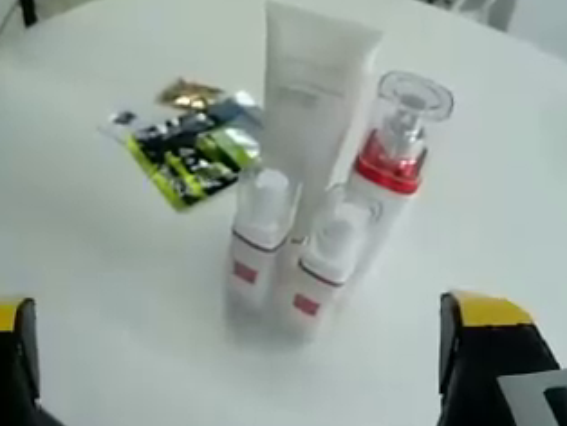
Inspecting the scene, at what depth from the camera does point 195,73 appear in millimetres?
474

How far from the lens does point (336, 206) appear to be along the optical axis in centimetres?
18.4

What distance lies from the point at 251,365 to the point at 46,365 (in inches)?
5.34

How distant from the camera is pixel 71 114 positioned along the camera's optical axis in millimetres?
378

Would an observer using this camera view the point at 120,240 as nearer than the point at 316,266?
No

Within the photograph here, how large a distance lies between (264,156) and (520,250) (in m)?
0.288

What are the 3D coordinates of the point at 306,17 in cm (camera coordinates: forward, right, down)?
(17.1, 1.3, -9.5)

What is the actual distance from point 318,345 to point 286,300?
55 mm

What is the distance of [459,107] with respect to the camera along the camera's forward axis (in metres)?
0.518

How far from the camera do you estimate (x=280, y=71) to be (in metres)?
0.191

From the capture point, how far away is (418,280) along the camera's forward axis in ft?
0.995

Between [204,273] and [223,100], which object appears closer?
[204,273]

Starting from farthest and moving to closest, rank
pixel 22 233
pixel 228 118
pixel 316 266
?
pixel 228 118
pixel 22 233
pixel 316 266

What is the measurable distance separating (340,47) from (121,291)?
0.709 feet

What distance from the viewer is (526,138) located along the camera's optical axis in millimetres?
494

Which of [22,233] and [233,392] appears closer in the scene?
[233,392]

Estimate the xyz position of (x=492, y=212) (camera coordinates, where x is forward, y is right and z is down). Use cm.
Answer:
(37.2, 22.5, 0.9)

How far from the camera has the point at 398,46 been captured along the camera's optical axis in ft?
2.136

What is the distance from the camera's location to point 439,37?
74.1 centimetres

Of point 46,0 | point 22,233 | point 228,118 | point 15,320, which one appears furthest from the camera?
point 46,0

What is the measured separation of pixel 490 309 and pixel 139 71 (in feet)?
1.609

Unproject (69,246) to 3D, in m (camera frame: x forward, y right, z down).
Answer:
(0.269, -0.166, 0.033)

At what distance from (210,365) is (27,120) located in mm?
340
